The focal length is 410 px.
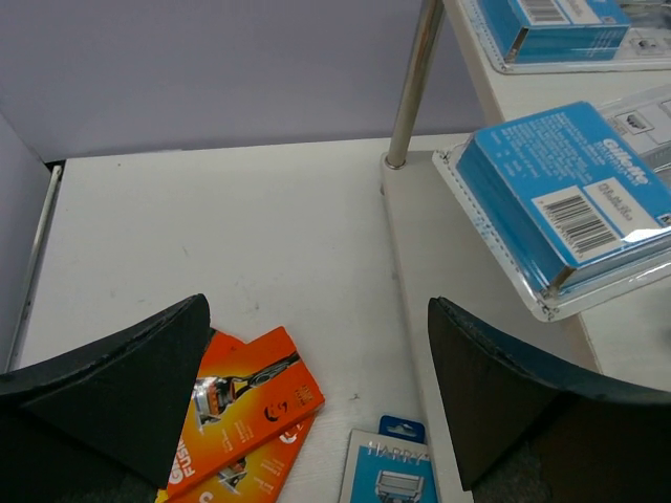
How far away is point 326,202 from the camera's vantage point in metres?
0.62

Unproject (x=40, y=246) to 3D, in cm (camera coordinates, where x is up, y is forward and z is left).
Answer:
(1.4, 58.8, 42.3)

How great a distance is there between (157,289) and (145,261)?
49 mm

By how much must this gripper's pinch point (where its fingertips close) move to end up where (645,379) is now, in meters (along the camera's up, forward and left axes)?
(-0.032, 0.012, -0.128)

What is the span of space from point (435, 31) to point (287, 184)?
0.31 meters

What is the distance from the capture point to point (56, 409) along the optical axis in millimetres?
67

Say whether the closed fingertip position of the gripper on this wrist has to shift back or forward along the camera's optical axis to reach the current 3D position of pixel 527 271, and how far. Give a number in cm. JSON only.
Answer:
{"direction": "forward", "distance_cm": 3.0}

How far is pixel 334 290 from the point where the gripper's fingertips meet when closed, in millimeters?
404

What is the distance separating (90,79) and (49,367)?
575 millimetres

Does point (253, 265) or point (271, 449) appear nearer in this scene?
point (271, 449)

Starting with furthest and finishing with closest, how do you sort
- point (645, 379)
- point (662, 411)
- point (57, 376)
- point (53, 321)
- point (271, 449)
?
point (53, 321), point (271, 449), point (645, 379), point (57, 376), point (662, 411)

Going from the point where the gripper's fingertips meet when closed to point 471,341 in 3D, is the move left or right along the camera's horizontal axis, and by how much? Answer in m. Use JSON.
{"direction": "right", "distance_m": 0.040}

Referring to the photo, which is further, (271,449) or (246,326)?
(246,326)

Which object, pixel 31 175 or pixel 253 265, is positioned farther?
pixel 31 175

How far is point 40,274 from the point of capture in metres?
0.55

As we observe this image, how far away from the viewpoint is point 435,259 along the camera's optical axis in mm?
506

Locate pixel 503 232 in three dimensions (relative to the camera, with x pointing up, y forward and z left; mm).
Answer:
(11, 189, -79)

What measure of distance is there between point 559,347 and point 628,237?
13.29 inches

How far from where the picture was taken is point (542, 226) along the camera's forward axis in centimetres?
17.0

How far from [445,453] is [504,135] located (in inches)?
12.91

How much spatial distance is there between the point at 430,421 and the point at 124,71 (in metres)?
0.56

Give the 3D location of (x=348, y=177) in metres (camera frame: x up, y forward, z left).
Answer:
(0.123, 0.646, -0.024)

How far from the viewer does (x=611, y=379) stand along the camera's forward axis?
0.08 metres

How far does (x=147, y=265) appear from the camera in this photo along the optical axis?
1.837ft

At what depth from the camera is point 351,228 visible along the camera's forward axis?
0.60 m

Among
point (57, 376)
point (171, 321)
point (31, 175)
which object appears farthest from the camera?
point (31, 175)

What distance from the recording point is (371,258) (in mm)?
579
